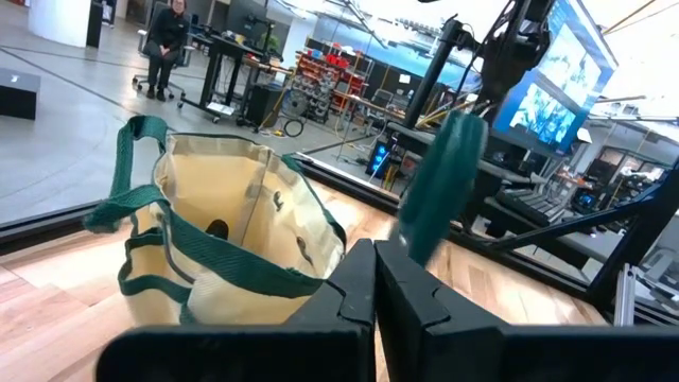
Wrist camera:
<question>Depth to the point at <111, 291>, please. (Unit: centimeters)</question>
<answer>About 29.3 cm from the camera.</answer>
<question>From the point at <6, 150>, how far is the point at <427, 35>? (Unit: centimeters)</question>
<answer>Close to 386.3 cm.</answer>
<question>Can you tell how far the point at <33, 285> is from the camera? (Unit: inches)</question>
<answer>Its depth is about 10.8 in.</answer>
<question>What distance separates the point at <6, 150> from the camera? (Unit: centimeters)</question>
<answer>Somewhere near 190.3 cm.</answer>
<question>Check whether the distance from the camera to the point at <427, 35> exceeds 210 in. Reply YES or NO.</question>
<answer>NO</answer>
